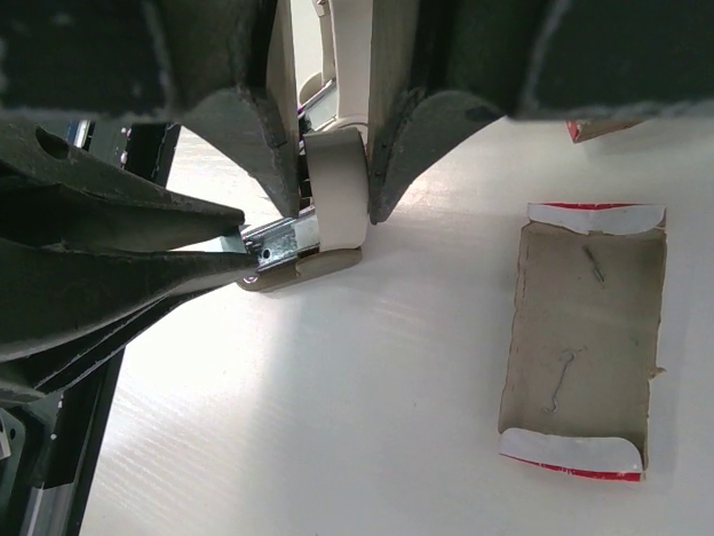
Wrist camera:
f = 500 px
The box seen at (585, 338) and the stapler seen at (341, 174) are eighty-nine millimetres apart.
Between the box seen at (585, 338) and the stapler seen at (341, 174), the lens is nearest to the stapler.
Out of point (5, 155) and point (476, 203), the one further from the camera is point (476, 203).
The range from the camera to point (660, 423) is one hundred forty-three millimetres.
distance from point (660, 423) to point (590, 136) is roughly eighty-seven millimetres
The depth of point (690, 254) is one hundred forty-six millimetres.
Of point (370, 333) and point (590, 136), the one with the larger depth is point (370, 333).
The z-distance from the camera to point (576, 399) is one hundred fifty-two millimetres.
